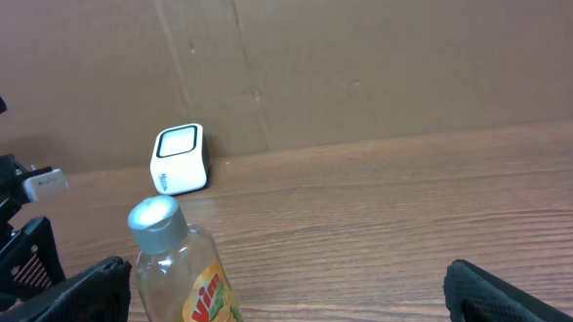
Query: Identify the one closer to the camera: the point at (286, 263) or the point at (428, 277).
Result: point at (428, 277)
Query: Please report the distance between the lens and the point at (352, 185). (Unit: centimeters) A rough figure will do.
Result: 48
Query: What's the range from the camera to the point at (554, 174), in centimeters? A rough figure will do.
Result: 41
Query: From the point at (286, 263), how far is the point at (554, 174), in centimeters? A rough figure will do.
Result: 37
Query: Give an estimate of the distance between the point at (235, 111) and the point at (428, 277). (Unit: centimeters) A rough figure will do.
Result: 46
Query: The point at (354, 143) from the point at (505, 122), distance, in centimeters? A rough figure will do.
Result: 27
